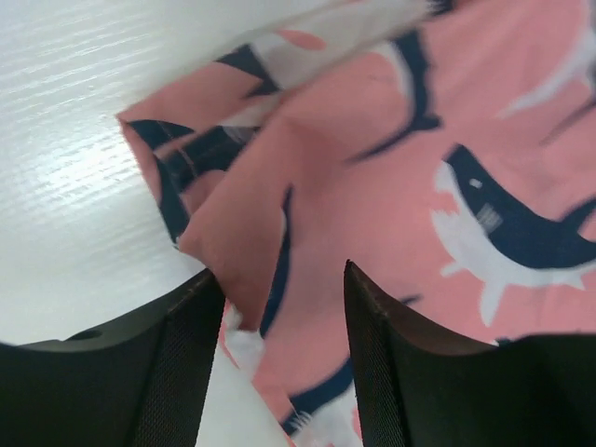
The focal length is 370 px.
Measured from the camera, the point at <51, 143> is 0.141 meters away.
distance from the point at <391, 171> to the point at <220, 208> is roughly 0.085 meters
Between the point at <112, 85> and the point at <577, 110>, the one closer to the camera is the point at <112, 85>.
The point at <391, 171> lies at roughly 0.176 meters from the camera.
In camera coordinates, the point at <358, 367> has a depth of 0.104 meters.
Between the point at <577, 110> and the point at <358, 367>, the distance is 0.177 meters.
